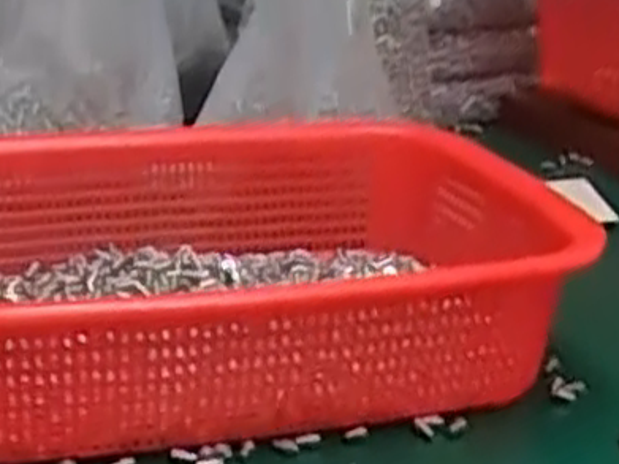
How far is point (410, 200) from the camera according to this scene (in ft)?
1.910

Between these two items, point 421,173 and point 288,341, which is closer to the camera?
point 288,341

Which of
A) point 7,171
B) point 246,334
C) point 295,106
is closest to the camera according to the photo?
point 246,334

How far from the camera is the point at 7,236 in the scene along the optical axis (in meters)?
0.549

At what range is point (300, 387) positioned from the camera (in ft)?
1.358

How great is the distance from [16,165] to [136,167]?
0.059 metres

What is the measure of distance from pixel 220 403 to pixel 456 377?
0.313ft

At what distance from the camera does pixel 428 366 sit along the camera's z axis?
43.1 cm

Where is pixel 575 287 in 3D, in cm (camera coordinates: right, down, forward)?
(13.1, 2.8, 56.3)

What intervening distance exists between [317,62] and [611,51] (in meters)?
0.237

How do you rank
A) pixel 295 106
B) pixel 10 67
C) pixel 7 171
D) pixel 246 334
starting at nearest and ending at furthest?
pixel 246 334 → pixel 7 171 → pixel 295 106 → pixel 10 67

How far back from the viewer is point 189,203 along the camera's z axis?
0.569 m

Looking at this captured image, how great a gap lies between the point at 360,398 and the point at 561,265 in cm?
9.2

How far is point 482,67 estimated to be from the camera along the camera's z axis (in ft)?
2.870

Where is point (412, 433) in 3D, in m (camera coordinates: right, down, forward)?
(0.040, 0.079, 0.441)

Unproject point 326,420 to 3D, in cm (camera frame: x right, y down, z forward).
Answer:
(0.7, 7.2, 42.5)

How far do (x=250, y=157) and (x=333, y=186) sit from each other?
0.147 feet

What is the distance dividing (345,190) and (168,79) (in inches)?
5.27

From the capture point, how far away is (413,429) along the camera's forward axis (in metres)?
0.440

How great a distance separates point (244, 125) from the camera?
58.4 centimetres

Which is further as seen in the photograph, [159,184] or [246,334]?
[159,184]

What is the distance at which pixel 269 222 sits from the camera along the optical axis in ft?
1.920

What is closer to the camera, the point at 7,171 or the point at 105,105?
the point at 7,171
